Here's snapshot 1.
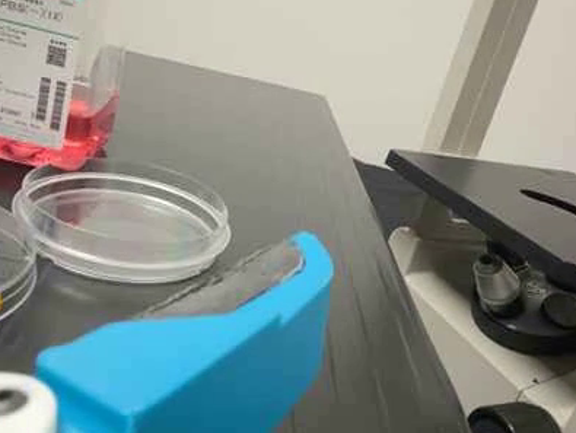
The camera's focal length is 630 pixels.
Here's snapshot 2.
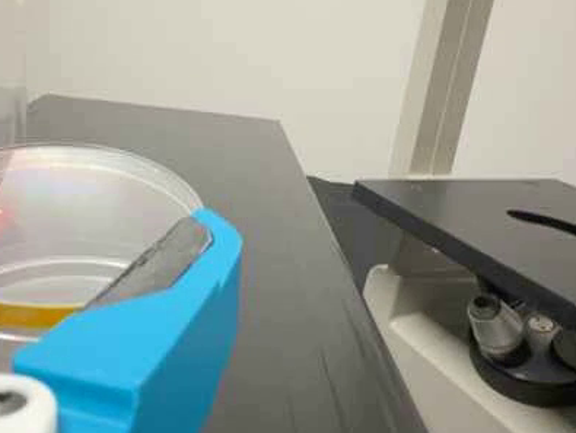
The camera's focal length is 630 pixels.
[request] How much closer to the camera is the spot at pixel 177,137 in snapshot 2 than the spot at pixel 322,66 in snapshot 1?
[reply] 53.0 centimeters
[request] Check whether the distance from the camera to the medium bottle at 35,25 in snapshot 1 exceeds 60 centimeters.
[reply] no
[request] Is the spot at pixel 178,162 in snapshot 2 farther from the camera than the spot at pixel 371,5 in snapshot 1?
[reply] no
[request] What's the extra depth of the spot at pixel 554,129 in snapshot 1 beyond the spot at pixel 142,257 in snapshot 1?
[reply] around 87.7 centimeters
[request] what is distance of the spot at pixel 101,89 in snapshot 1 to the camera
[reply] around 32.6 centimeters
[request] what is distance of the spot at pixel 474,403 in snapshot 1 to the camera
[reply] around 41.0 centimeters
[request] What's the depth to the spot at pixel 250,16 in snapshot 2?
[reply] around 97.0 centimeters
